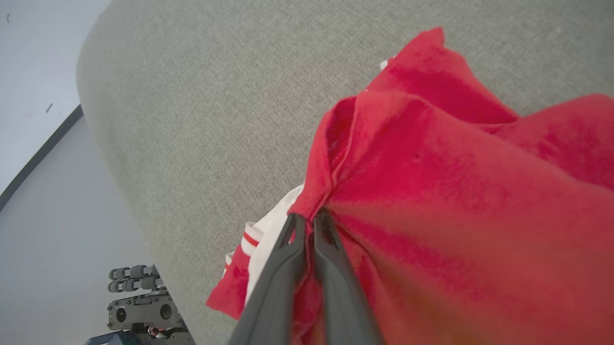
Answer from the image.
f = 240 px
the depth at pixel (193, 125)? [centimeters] Its depth is about 19 cm.
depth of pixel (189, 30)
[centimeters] That's 21 cm.
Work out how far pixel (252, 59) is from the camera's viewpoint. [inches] It's 7 in away.
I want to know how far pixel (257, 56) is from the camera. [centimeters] Roughly 17 cm from the viewpoint.
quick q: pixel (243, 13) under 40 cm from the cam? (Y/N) Y
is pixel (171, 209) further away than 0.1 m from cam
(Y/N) Y
